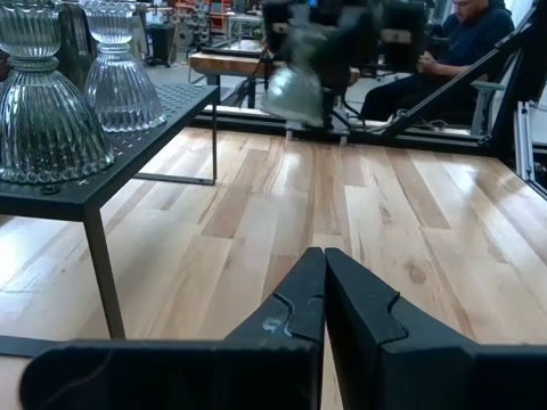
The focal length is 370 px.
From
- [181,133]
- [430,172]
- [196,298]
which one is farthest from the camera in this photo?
[181,133]

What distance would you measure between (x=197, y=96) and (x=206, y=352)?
1.354 ft

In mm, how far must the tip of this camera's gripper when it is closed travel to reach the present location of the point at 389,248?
327

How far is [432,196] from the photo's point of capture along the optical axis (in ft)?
1.749

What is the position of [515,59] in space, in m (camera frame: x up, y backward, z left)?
(0.277, -0.678, -0.461)

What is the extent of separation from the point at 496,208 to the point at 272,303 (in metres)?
0.543

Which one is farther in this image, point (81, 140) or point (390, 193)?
point (390, 193)

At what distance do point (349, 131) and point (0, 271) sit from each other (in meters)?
0.598

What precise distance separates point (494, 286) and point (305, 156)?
0.366 m

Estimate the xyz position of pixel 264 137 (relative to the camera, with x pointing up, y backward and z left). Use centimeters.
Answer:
(13.1, -71.9, 1.6)

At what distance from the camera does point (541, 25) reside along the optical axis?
0.633 m

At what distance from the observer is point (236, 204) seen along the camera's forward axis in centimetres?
48.2

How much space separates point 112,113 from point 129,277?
15.1 cm

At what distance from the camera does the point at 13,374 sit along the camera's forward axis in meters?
0.259

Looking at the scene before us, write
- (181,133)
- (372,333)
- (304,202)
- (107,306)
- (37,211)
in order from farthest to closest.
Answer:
(181,133), (304,202), (107,306), (37,211), (372,333)

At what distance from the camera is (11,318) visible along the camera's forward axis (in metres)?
0.302

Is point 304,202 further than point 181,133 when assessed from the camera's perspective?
No

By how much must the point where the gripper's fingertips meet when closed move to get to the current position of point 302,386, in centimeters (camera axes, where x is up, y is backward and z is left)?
(0.2, 7.3, 1.2)

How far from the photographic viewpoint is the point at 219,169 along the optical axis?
1.891ft

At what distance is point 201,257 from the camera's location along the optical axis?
38.3 cm

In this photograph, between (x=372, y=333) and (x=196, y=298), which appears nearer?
(x=372, y=333)

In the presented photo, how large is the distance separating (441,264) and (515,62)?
0.526m

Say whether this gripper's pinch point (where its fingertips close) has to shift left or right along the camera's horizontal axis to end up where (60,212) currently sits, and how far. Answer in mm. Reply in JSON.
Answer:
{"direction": "left", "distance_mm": 129}

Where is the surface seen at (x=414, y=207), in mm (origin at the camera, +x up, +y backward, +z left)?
(-4, -501, -195)

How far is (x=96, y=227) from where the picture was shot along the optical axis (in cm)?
21.7

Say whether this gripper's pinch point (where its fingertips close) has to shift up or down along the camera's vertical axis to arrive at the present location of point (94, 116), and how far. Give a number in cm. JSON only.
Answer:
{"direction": "up", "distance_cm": 7.7}

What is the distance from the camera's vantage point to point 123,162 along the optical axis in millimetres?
249
